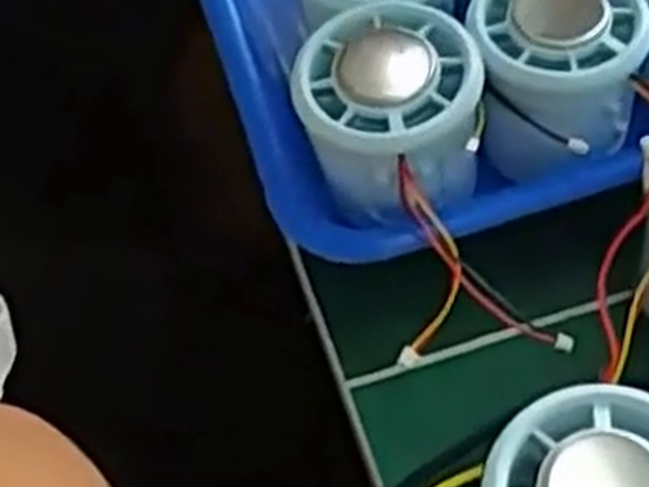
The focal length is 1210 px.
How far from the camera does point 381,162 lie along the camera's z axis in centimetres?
35.4

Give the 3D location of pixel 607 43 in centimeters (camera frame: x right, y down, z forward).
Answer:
(8.5, -6.0, 35.5)

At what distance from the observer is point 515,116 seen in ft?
1.206

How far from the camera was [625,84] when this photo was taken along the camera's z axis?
1.182 feet

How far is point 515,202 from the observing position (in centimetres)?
36.6

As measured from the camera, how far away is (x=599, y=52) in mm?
356

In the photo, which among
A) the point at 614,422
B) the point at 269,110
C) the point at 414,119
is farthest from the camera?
the point at 269,110

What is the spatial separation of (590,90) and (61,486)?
0.185m

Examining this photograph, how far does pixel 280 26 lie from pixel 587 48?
12.1 cm

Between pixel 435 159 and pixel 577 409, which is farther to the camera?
pixel 435 159

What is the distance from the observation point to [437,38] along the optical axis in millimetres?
364

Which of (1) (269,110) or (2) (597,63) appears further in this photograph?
(1) (269,110)

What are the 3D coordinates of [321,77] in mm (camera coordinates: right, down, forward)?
(-1, -50, 366)

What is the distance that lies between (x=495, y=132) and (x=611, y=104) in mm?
37

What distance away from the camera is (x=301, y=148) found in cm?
39.3

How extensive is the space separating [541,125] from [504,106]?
0.51 inches

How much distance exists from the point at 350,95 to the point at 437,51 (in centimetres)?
3.1

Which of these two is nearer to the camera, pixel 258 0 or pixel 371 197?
pixel 371 197

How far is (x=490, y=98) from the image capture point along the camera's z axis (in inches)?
14.51

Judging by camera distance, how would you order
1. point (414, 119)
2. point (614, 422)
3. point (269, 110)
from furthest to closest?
point (269, 110) → point (414, 119) → point (614, 422)

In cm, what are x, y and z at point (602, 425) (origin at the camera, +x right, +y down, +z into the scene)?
(6.7, 4.4, 28.8)

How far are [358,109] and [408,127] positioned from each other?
1.6cm

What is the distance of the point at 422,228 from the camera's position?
356 mm
